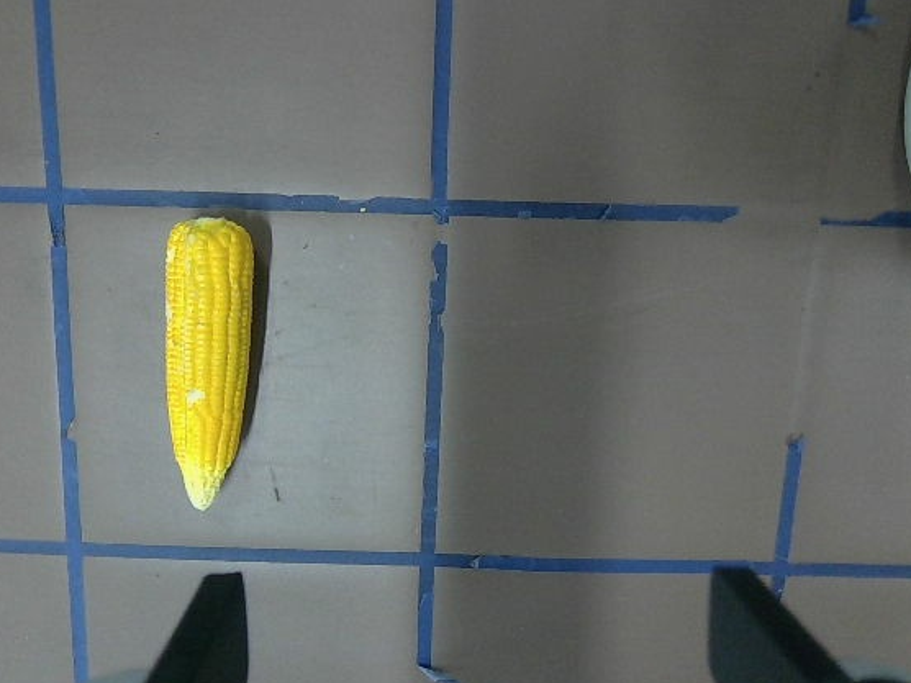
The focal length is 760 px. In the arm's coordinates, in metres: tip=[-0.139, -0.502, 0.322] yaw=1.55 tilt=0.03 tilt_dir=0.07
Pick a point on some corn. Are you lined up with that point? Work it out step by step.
Corn: at (208, 248)
Spot straight below the gripper: (433, 330)
Gap right in the image ≈ -0.127 m
Gap up in the image ≈ 0.057 m
Image right, in the arm's axes = (cos(yaw), sin(yaw)) = (cos(1.55), sin(1.55)) = (0.021, 1.000)
Image up, in the arm's axes = (-sin(yaw), cos(yaw)) = (-1.000, 0.021)
Move = gap right * image right + gap up * image up = -0.127 * (0.021, 1.000) + 0.057 * (-1.000, 0.021) = (-0.060, -0.126) m
Goal = tip + move = (-0.139, -0.502) + (-0.060, -0.126) = (-0.199, -0.628) m
Distance to move = sqrt((-0.060)^2 + (-0.126)^2) = 0.140 m
Lined up (within 0.02 m)? 0.140 >= 0.02, so no
